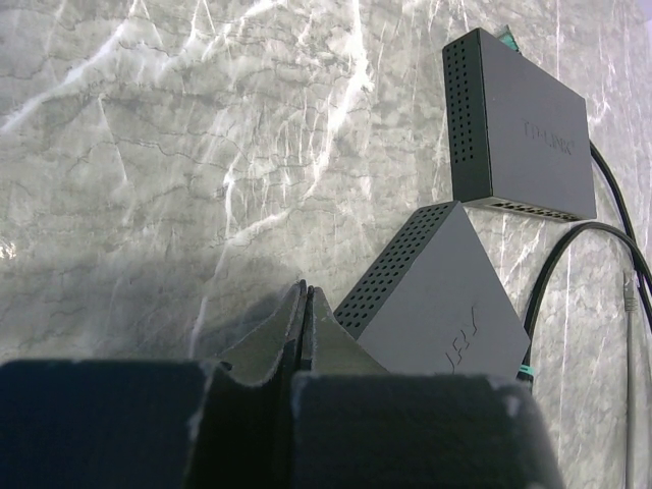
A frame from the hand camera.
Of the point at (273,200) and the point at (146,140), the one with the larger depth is the point at (273,200).
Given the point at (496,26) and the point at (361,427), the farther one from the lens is the point at (496,26).
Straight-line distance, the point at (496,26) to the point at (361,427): 34.3 centimeters.
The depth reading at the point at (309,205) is 16.9 centimeters.
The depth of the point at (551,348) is 29.6 centimeters.
